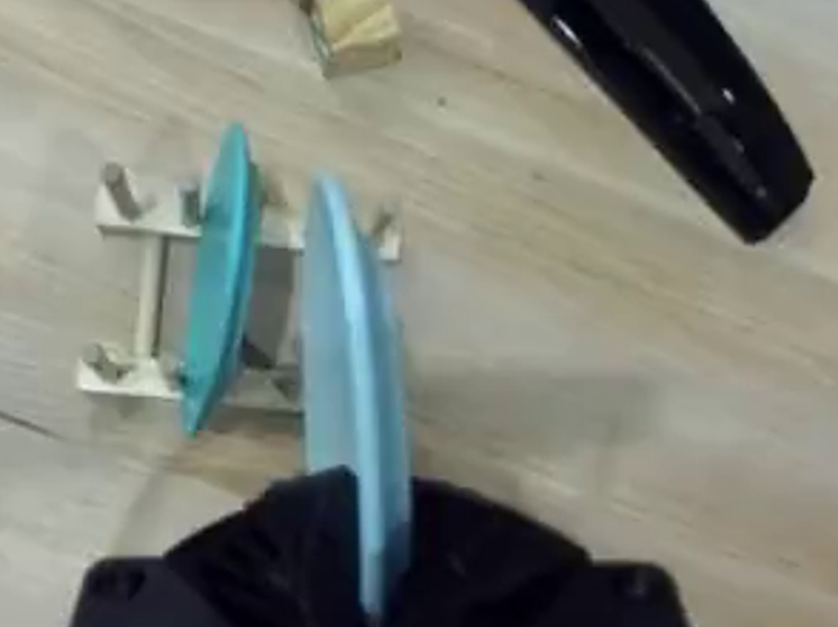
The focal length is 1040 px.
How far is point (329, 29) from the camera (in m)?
0.425
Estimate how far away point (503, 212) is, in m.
0.463
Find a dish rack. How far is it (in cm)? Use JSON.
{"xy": [158, 289], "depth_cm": 43.3}
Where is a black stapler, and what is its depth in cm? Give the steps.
Position in the image: (657, 58)
Endpoints: (611, 99), (707, 10)
Apparent size = √((707 − 611)² + (99 − 10)²) = 131 px
Actual size ≈ 5.8 cm
Depth = focal length × actual size / apparent size = 1040 × 5.8 / 131 = 46.0 cm
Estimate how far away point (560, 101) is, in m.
0.468
